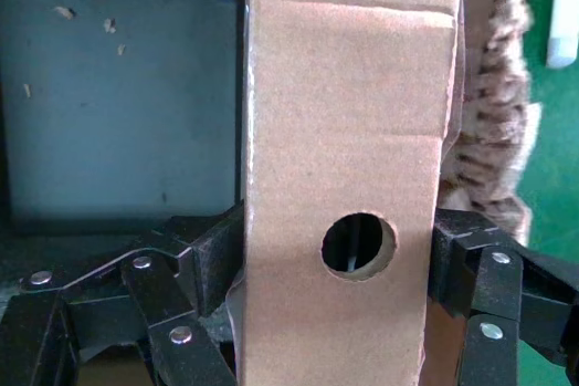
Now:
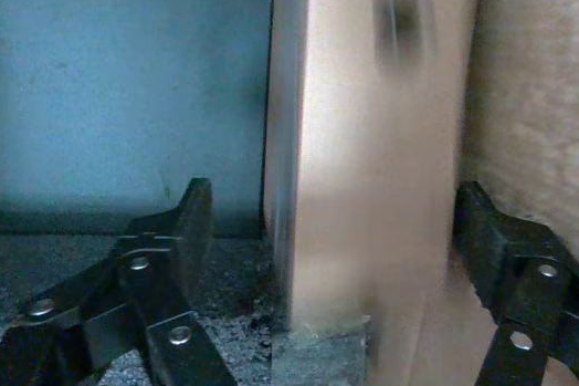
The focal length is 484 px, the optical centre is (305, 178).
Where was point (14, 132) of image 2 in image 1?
[49, 156]
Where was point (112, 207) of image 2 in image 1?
[122, 211]
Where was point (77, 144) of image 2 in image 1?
[96, 163]
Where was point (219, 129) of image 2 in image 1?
[202, 148]
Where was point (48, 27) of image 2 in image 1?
[74, 78]
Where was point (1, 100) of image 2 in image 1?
[39, 132]
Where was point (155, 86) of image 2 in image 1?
[153, 118]
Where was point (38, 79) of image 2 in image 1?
[66, 116]
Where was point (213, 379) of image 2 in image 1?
on the gripper
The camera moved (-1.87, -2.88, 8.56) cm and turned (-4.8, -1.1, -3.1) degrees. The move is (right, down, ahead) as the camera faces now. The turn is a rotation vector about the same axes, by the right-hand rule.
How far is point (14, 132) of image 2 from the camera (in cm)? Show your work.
Match in image 1: (49, 156)
Lens distortion: small
Corrected for the turn = (49, 156) rotated by (4.8, 1.1, 3.1) degrees = (61, 102)
Shift in x = 61 − 14 = 47 px
Pixels from centre = 61 − 305 = -244 px
Depth = (focal length × move right − pixels from centre × move ahead) ÷ shift = (484 × (-1.87) − (-244) × 8.56) ÷ 47 = (-905.08 − (-2088.64)) ÷ 47 = 1183.56 ÷ 47 = 25.2 cm
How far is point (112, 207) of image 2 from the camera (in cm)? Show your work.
Match in image 1: (122, 211)
Lens distortion: small
Corrected for the turn = (122, 211) rotated by (4.8, 1.1, 3.1) degrees = (132, 161)
Shift in y = 161 − 207 = -46 px
Pixels from centre = 161 − 178 = -17 px
Depth = (focal length × move down − pixels from centre × move ahead) ÷ shift = (484 × (-2.88) − (-17) × 8.56) ÷ (-46) = (-1393.92 − (-145.52)) ÷ (-46) = -1248.4 ÷ (-46) = 27.1 cm
